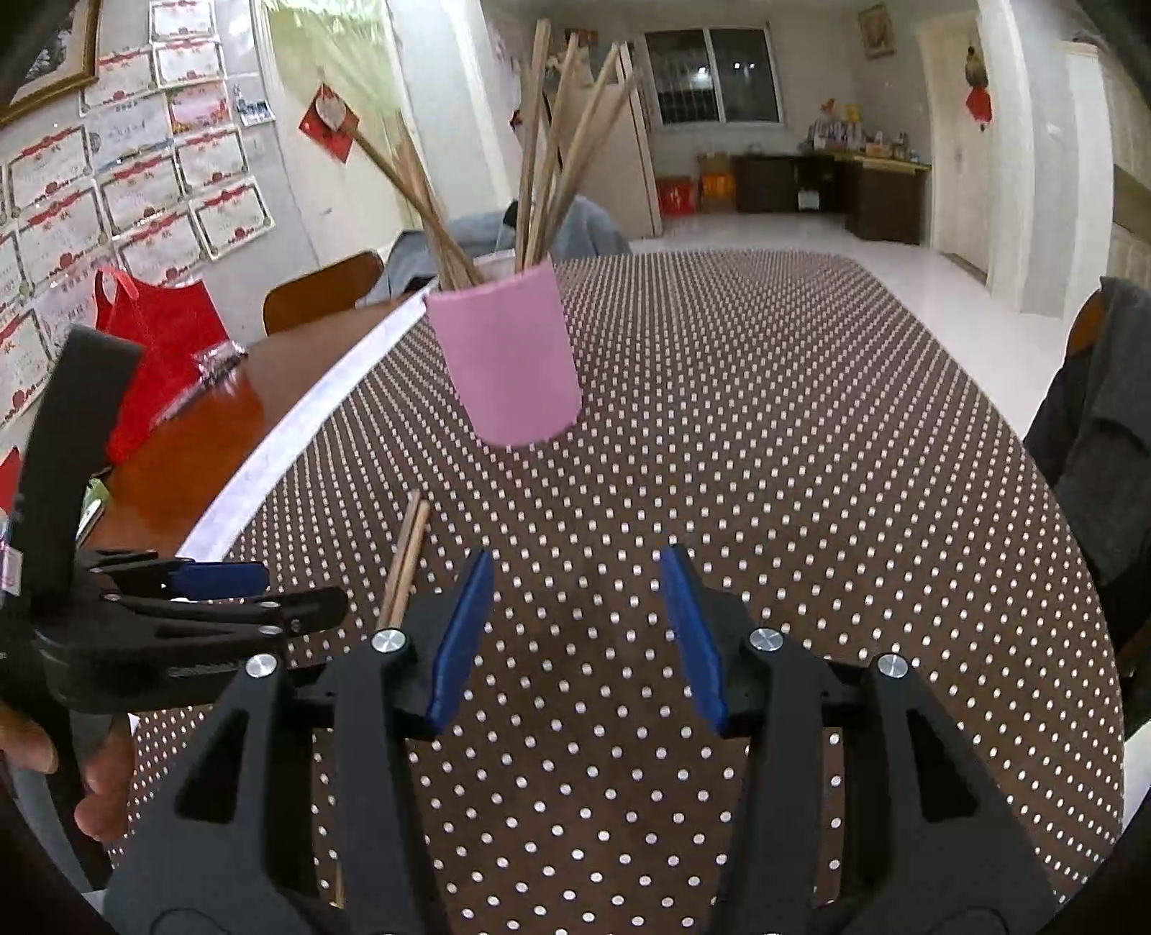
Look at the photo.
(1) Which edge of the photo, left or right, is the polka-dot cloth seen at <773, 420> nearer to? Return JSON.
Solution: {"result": "right"}
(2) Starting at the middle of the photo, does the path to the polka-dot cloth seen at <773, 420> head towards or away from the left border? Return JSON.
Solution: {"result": "away from"}
